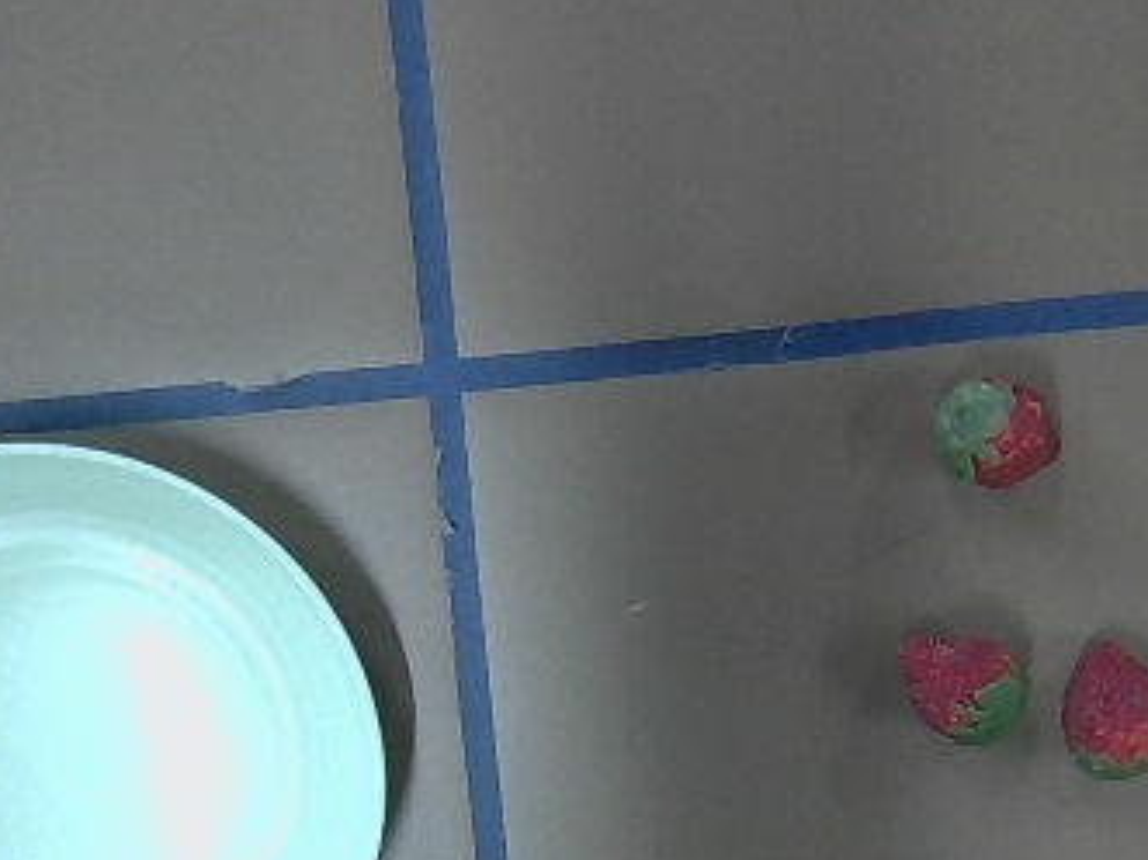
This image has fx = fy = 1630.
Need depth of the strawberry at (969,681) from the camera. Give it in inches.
The camera is 18.2 inches from the strawberry at (969,681).

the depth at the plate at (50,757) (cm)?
The depth is 49.4 centimetres.

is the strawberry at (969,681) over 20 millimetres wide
yes

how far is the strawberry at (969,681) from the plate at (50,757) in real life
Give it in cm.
~27.4 centimetres

